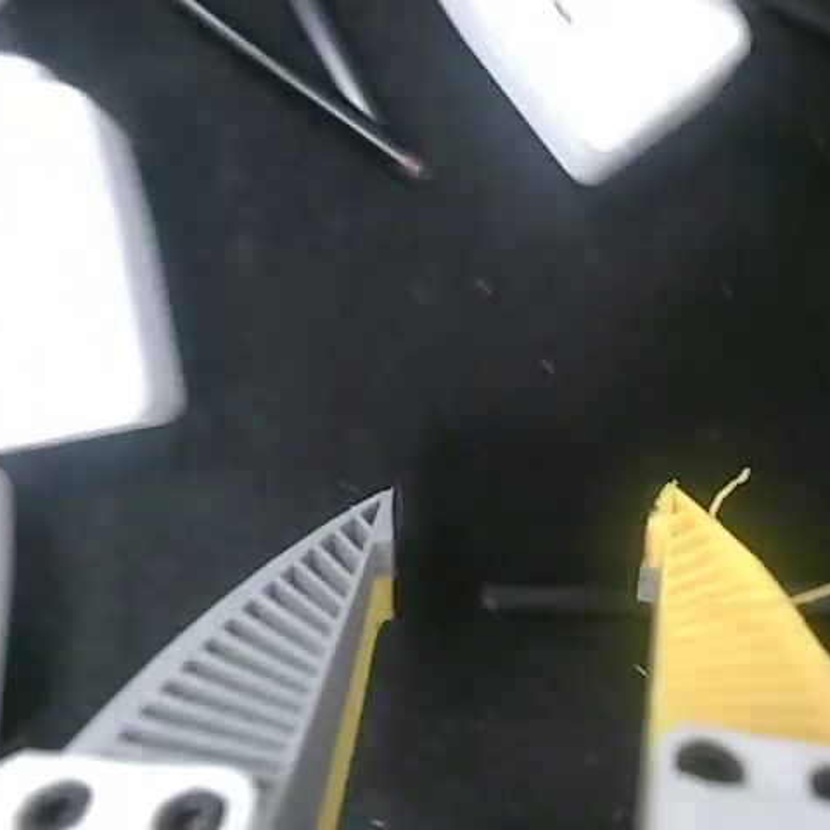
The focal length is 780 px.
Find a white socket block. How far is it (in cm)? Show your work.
Pixel: (61, 338)
Opposite edges: (66, 85), (66, 440)
Size in the image = 440 - 85 = 355 px
Real size ≈ 4.9 cm
Depth = focal length * real size / size in the image = 780 * 4.9 / 355 = 10.8 cm
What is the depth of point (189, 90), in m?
0.125
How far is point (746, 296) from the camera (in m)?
0.134
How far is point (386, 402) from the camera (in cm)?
12.9
